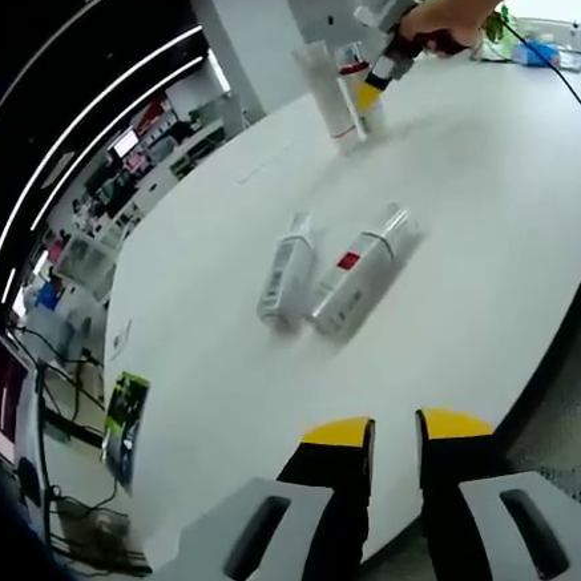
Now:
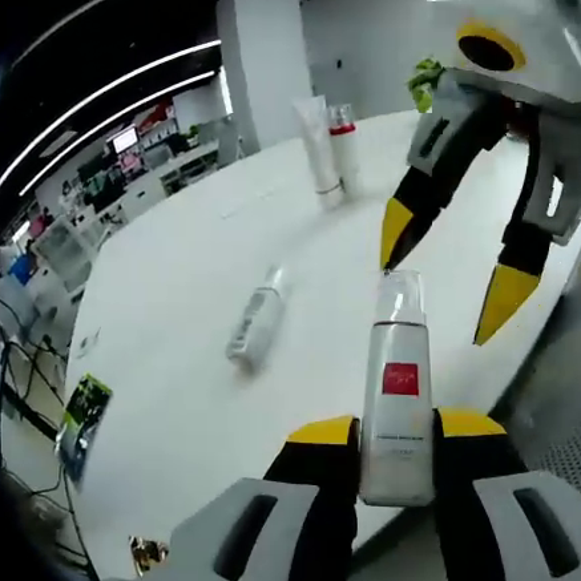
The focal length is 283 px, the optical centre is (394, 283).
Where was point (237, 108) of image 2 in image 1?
[234, 83]
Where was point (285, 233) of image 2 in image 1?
[305, 182]
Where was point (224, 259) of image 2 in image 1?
[245, 221]
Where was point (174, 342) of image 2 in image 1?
[205, 315]
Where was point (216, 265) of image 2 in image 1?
[238, 229]
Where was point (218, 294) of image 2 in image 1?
[244, 256]
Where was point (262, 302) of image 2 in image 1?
[290, 252]
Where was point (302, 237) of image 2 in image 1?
[324, 182]
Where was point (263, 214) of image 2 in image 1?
[280, 170]
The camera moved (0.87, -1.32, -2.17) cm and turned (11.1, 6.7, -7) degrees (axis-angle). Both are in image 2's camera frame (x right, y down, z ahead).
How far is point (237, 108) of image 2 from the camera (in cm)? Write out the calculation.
In image 1: (234, 83)
Lens distortion: too large to triangulate
Estimated depth: about 220.7 cm
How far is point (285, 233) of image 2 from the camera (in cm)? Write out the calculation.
In image 1: (305, 182)
Lens distortion: too large to triangulate
Estimated depth: about 40.2 cm
